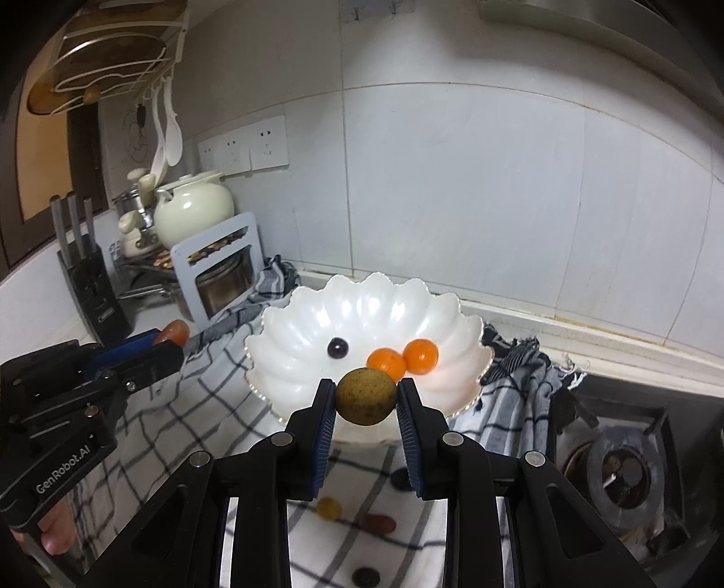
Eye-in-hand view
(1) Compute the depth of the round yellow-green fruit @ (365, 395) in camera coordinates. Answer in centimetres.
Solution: 11.1 centimeters.
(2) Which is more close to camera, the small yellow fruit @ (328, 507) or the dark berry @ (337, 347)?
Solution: The small yellow fruit.
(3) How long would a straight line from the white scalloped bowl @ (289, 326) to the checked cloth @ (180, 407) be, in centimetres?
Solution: 19.6 centimeters.
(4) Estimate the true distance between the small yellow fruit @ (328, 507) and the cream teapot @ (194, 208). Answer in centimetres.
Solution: 46.1 centimeters.
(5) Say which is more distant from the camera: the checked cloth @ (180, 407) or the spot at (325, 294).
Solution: The spot at (325, 294).
